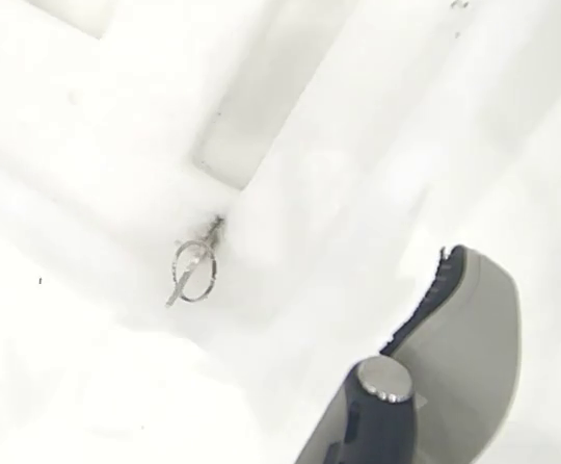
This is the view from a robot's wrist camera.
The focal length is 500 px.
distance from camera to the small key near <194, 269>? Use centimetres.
18.1 centimetres.

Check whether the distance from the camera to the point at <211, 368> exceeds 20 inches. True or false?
False.

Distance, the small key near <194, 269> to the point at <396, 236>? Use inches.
3.1 inches.

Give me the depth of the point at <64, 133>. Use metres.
0.177 metres.

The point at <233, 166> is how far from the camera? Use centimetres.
17.8 centimetres.

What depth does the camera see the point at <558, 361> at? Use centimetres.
21.5 centimetres.

